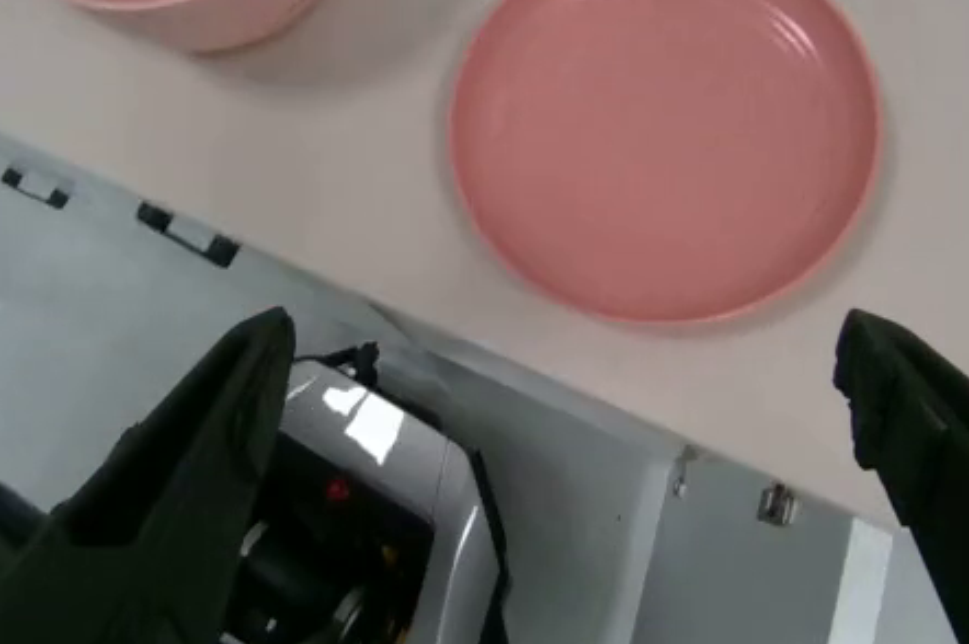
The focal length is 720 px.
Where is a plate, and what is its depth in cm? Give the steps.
Position in the image: (667, 130)
Edge pixels: (448, 138), (878, 138)
Apparent size = 878 - 448 = 430 px
True size ≈ 17.7 cm
Distance = focal length × true size / apparent size = 720 × 17.7 / 430 = 29.6 cm
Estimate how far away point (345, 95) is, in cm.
32.1
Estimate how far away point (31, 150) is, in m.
0.335
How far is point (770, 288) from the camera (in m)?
0.278
